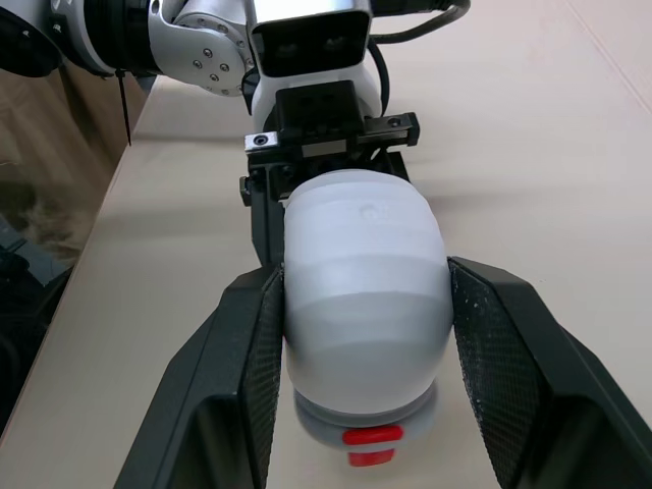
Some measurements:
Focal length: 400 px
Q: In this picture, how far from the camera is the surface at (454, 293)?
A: 9.4 cm
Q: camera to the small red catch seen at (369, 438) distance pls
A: 9.9 cm
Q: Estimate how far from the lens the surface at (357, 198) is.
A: 10.3 cm
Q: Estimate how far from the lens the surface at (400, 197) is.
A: 10.5 cm
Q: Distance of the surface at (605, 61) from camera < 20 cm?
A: no
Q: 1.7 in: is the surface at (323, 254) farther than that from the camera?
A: yes
